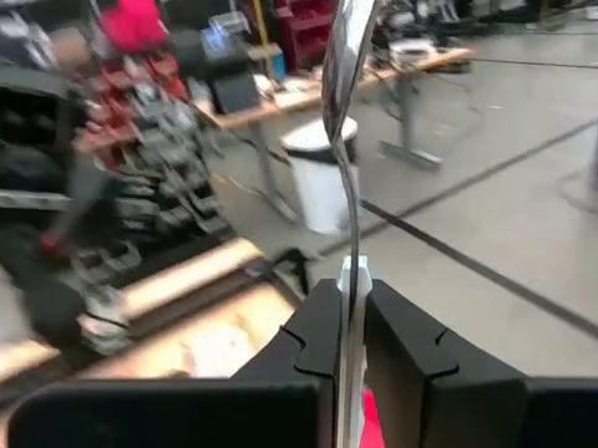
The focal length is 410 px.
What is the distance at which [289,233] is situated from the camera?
8.344 feet

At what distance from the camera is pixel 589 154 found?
279.6 cm

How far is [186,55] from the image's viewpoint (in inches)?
86.44

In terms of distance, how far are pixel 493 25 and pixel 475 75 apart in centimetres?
131.3

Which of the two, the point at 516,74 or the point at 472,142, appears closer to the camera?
the point at 472,142

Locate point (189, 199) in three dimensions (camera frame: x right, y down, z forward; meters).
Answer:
(-0.636, -0.141, 2.376)

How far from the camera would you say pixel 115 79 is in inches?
79.16

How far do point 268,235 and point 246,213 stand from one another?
39.8cm

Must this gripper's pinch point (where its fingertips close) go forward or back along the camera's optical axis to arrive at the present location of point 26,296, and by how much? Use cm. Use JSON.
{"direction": "forward", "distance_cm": 51.0}

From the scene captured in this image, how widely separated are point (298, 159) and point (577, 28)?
5503 millimetres

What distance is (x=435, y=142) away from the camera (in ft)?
11.260

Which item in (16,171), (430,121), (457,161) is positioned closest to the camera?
(16,171)

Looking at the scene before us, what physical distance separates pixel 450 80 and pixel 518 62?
3.158ft

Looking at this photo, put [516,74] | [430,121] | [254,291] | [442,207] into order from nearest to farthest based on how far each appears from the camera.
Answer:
[254,291] → [442,207] → [430,121] → [516,74]

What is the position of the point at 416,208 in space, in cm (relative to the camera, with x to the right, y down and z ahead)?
(76.6, -10.0, 259.8)

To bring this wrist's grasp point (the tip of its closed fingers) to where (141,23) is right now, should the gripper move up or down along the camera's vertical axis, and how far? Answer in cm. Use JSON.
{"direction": "up", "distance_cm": 99.7}

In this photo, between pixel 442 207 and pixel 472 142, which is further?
pixel 472 142

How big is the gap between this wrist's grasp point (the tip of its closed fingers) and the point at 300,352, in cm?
4.6

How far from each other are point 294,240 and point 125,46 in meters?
1.359

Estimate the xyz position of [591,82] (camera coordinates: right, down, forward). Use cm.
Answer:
(300.1, -145.2, 402.4)

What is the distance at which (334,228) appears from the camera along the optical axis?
2.469 m

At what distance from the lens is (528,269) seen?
194.2 cm

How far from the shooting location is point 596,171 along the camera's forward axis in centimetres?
256.2

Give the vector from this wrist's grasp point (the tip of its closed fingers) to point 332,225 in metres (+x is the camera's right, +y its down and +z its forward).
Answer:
(0.189, -0.007, 2.351)

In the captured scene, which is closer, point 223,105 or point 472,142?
point 223,105

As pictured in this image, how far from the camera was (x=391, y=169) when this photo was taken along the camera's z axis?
10.304 ft

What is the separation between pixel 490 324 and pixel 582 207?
1.158m
